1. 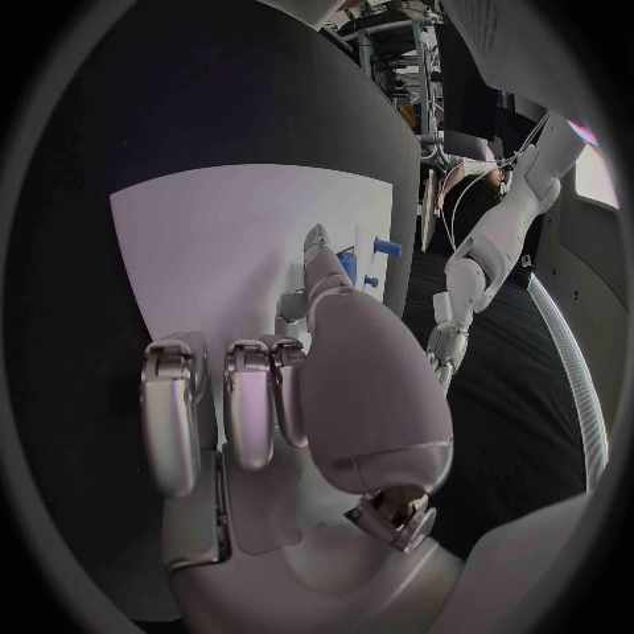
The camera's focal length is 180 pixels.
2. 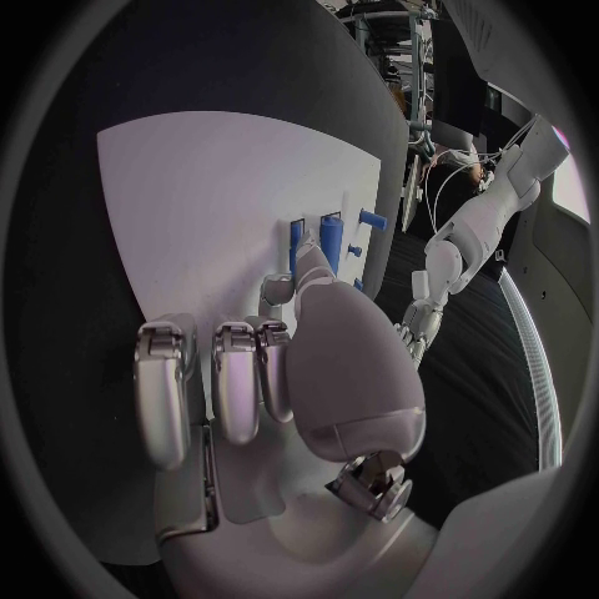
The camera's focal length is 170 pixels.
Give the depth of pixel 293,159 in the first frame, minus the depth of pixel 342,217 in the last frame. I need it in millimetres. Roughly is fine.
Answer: -86 mm.
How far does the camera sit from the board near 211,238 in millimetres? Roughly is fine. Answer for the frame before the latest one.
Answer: 92 mm.
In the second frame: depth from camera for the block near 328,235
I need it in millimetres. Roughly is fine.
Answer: 156 mm.
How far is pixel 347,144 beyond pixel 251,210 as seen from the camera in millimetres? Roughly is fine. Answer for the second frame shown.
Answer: 59 mm.
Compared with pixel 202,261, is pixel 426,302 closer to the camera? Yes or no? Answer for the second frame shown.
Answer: No.
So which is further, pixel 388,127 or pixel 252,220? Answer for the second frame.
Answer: Pixel 388,127.
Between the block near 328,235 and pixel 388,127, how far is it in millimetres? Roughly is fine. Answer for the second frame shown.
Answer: 328 mm.
